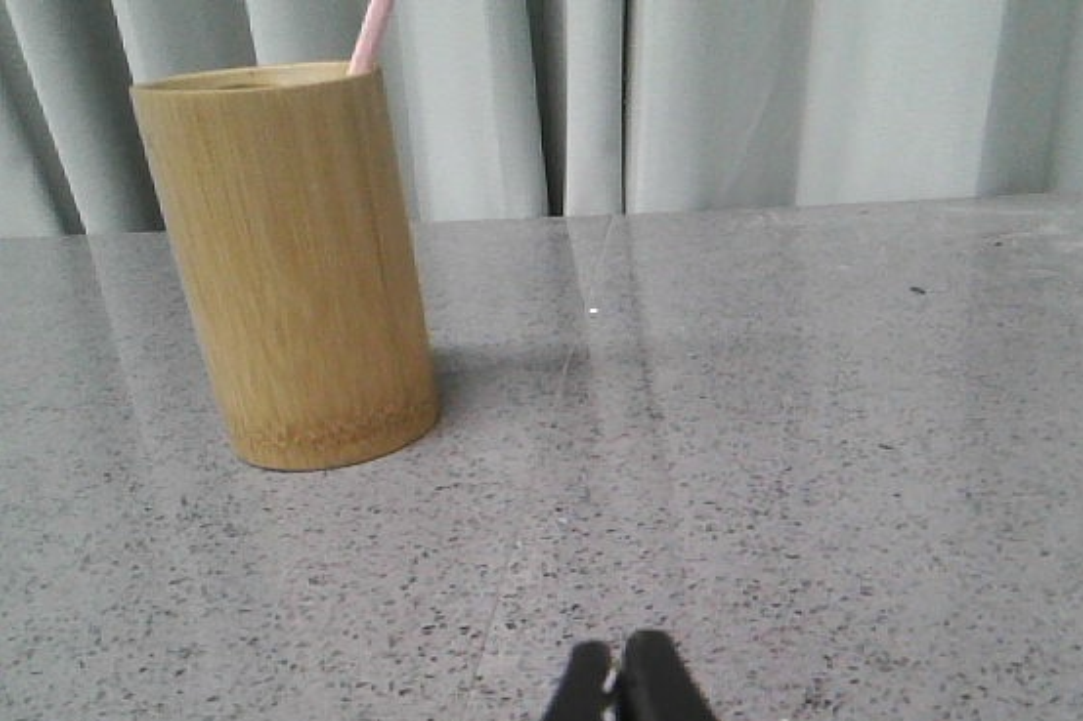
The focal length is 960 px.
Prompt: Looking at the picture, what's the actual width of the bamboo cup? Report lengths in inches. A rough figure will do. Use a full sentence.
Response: Side to side, the width of the bamboo cup is about 3 in.

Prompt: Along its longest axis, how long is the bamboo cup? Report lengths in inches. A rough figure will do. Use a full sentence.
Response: In the real world, the longest dimension of the bamboo cup is about 6 in.

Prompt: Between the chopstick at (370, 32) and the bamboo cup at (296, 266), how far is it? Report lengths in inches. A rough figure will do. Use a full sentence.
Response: As the crow flies, the bamboo cup to the chopstick is 3 in.

